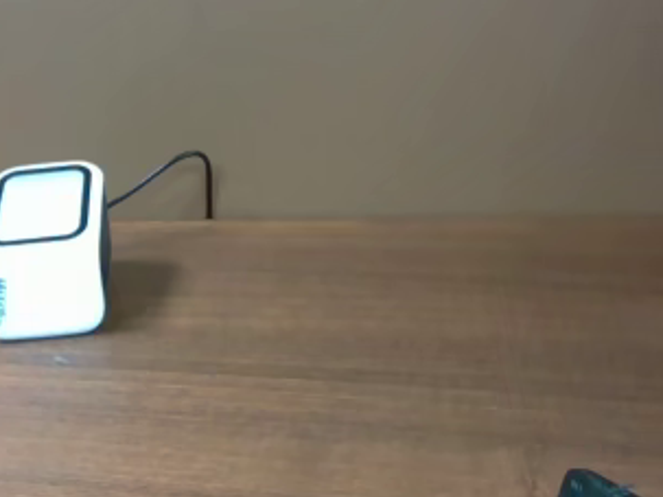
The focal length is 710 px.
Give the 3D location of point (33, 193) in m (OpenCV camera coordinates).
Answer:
(-0.217, -0.040, 0.490)

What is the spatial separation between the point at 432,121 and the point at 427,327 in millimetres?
193

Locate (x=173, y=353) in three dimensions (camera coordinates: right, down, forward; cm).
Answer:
(-10.2, 6.8, 44.9)

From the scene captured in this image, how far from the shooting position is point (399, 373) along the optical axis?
43.3cm

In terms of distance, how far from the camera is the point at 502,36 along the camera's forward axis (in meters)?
0.564

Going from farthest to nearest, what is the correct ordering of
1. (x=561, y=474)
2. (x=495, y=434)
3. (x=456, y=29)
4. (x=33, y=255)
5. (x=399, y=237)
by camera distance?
(x=399, y=237) > (x=456, y=29) > (x=33, y=255) > (x=495, y=434) > (x=561, y=474)

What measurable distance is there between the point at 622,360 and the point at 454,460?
0.452 feet

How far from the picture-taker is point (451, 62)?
0.573 metres

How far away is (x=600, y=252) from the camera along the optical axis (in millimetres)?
571

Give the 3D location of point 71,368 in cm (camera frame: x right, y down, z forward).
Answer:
(-16.6, 7.7, 43.4)

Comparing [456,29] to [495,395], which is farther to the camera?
[456,29]

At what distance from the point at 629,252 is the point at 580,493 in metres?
0.511

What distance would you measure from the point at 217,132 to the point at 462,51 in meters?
0.206

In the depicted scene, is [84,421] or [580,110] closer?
[84,421]

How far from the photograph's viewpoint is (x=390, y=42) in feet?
1.855

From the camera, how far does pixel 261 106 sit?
591mm

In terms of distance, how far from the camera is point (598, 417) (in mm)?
401

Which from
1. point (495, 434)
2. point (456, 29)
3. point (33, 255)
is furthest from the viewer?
point (456, 29)

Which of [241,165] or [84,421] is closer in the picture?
[84,421]

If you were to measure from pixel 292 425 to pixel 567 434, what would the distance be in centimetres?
14.1

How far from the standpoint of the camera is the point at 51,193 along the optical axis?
49.1cm

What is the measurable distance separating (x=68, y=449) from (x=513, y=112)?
16.55 inches

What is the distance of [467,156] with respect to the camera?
609mm
